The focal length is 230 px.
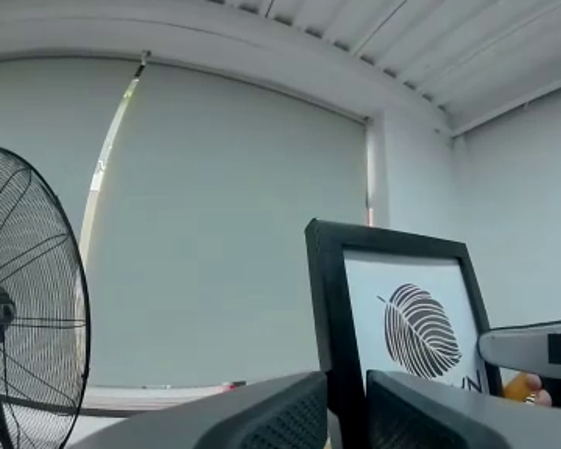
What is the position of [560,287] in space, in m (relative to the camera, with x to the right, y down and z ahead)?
(2.285, 0.461, 1.027)

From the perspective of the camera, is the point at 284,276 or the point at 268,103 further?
the point at 268,103

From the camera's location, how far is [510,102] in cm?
152.6

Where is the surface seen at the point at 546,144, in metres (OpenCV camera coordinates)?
(2.374, -0.897, 1.289)

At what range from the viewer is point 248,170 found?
169.7cm

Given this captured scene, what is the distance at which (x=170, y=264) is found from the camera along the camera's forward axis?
4.653 ft

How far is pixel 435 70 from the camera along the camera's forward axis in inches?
70.51

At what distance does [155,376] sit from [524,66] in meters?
3.925

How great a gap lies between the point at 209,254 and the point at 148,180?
2.001 ft

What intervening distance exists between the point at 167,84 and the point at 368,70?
1.630 metres

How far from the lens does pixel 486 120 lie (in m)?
1.914

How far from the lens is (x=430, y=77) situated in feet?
6.143

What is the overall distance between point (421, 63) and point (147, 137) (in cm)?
234.9

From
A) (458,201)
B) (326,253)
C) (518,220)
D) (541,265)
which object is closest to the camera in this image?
(326,253)

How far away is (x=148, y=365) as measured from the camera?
1236 mm

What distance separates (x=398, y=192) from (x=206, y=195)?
1452 mm

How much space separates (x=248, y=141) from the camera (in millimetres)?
1750

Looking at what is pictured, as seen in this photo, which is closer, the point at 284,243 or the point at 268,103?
the point at 284,243

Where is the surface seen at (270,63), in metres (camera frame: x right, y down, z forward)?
(-0.138, -1.276, 1.766)

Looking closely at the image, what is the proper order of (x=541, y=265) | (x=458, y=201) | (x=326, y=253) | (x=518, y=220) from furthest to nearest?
(x=458, y=201)
(x=518, y=220)
(x=541, y=265)
(x=326, y=253)

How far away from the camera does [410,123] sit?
2075 mm

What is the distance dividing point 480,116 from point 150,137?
9.796ft
